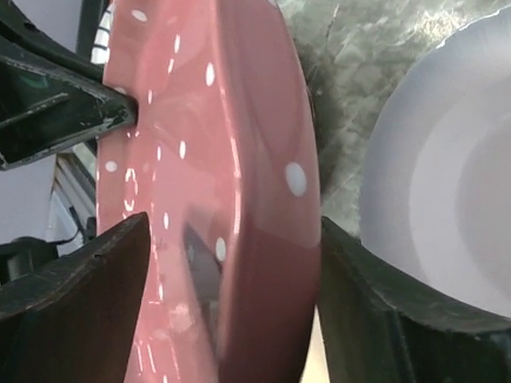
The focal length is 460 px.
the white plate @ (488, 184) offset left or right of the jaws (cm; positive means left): -13.0
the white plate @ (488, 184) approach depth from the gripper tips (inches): 2.5
